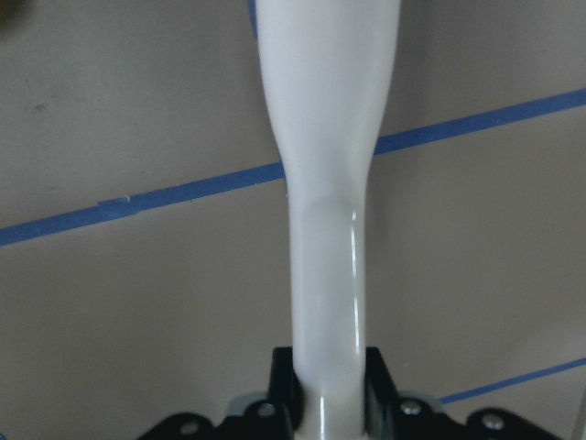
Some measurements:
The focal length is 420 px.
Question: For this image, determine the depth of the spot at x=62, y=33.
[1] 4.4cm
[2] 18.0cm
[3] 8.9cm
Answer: [2]

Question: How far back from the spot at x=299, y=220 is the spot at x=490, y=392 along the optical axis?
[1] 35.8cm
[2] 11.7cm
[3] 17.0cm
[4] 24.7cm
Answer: [4]

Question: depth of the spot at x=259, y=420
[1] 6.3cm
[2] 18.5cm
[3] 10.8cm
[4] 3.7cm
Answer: [3]

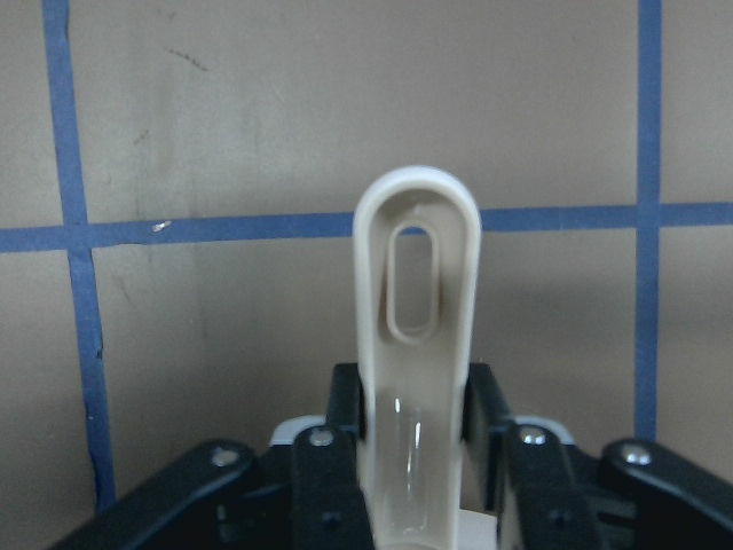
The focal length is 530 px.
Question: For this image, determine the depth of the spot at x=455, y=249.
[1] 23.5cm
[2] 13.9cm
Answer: [2]

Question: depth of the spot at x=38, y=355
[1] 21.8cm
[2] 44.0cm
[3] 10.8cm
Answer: [1]

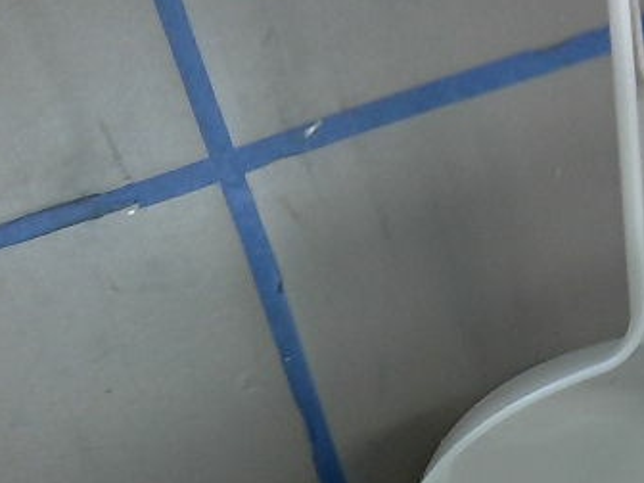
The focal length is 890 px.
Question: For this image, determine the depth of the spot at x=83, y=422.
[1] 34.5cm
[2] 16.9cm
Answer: [1]

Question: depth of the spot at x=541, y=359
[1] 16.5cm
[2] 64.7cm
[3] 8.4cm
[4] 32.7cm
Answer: [4]

